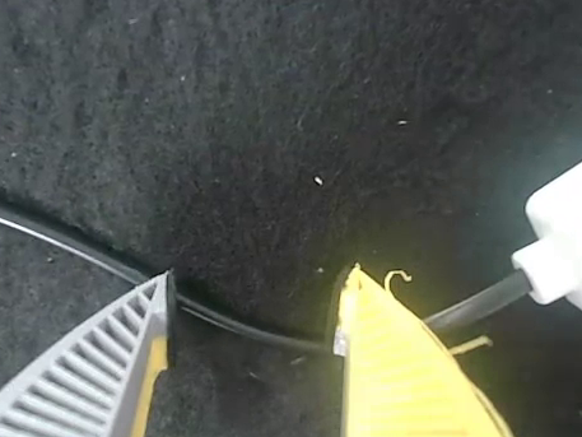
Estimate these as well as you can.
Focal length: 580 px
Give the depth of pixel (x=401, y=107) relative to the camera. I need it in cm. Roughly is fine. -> 12 centimeters
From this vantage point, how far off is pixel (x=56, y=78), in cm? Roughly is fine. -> 11 centimeters
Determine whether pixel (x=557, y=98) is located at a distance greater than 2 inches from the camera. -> Yes
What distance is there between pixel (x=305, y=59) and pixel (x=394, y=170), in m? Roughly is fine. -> 0.03 meters
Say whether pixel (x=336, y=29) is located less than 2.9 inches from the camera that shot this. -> No
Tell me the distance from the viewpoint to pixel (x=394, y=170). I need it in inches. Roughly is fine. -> 5 inches
